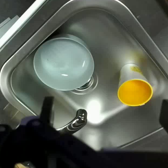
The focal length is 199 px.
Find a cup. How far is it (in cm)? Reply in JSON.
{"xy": [135, 92], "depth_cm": 60.7}
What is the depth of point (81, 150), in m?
0.087
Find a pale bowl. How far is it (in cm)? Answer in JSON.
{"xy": [63, 64], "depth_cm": 63.9}
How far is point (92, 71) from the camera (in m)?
0.601
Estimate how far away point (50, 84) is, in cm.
63.6
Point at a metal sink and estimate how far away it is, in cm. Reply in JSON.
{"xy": [108, 37], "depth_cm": 57.7}
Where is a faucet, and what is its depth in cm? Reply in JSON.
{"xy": [78, 121], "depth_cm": 40.1}
